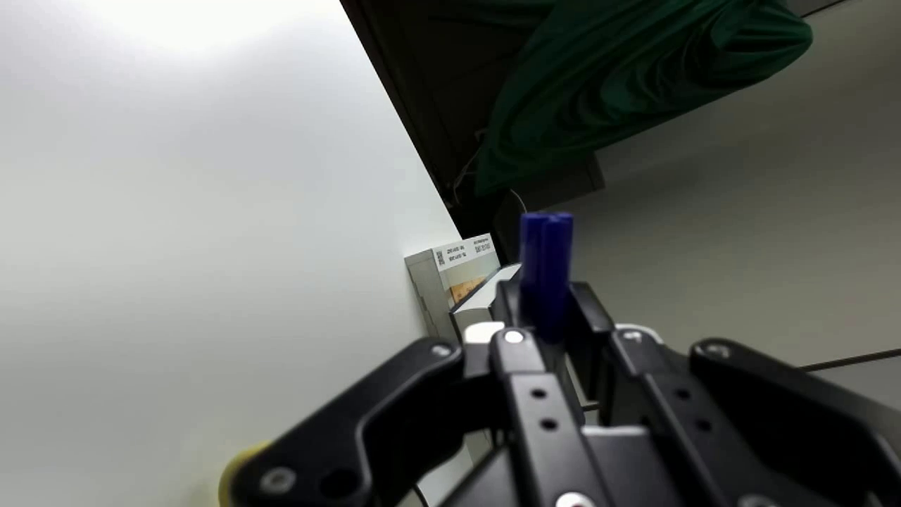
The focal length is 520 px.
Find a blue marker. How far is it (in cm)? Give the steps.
Location: (546, 260)
Endpoints: (545, 341), (547, 212)
Span in pixels = √((547 - 545)² + (341 - 212)²) = 129 px
True span ≈ 3.8 cm
Depth = focal length × true span / span in pixels = 520 × 3.8 / 129 = 15.3 cm
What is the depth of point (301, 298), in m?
0.378
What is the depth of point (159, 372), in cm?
26.2
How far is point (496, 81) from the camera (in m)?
2.780
